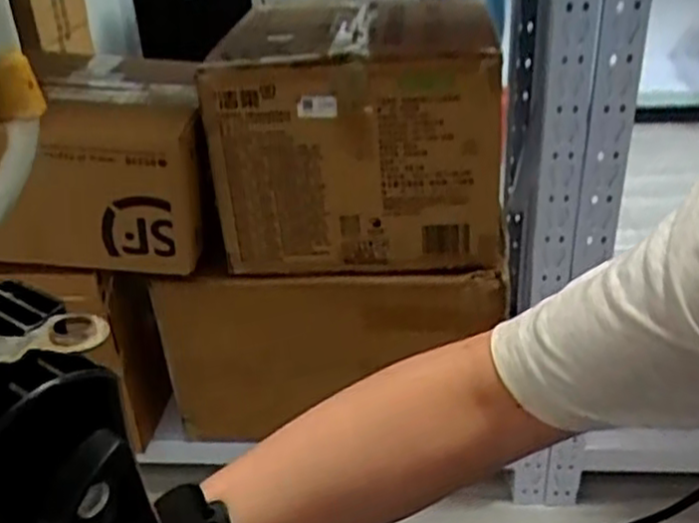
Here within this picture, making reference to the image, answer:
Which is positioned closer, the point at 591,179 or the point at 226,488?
the point at 226,488

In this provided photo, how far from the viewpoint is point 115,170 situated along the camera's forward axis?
3.044ft

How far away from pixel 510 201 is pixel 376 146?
1.614 ft

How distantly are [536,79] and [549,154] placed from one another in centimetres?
43.2

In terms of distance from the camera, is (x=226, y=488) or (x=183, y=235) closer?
(x=226, y=488)

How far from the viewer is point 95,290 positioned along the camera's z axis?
1.04 metres

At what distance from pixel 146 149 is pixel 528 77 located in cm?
73.4

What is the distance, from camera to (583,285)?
0.39 meters

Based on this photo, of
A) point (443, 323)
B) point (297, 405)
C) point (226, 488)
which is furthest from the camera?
point (297, 405)

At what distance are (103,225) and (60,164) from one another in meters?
0.12

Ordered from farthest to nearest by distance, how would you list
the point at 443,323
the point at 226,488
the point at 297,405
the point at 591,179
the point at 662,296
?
the point at 297,405 → the point at 443,323 → the point at 591,179 → the point at 226,488 → the point at 662,296

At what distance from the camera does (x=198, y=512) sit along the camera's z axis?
392mm

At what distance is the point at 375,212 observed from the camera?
101.2 cm

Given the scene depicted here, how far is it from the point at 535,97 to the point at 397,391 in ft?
3.48

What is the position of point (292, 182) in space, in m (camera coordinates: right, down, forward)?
(-0.076, -0.104, 0.986)

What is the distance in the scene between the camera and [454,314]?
1.06 metres

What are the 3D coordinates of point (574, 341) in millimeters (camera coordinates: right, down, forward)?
(111, 39, 368)

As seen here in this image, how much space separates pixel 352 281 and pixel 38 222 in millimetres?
416

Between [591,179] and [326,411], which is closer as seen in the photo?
[326,411]

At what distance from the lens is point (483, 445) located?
1.354 ft

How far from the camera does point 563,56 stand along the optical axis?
2.987 feet

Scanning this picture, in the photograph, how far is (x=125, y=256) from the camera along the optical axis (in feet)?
3.24

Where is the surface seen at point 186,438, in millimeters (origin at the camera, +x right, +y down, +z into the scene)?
(-263, 286, 1208)
